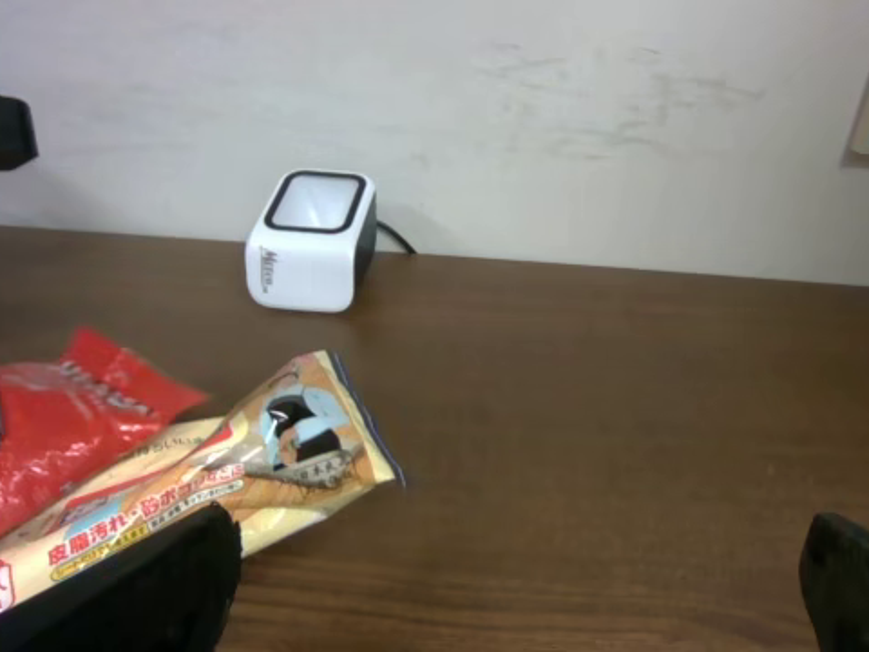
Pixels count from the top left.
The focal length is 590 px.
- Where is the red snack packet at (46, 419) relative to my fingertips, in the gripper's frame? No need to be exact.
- Go 23 cm left, 9 cm down and 16 cm forward.
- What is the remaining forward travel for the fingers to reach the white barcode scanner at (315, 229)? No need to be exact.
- About 41 cm, forward only.
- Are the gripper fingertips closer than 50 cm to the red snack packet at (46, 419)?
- Yep
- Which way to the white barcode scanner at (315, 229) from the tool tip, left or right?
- Left, I think.
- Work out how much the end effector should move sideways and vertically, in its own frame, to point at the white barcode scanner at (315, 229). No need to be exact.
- Go 17 cm left and 6 cm down.
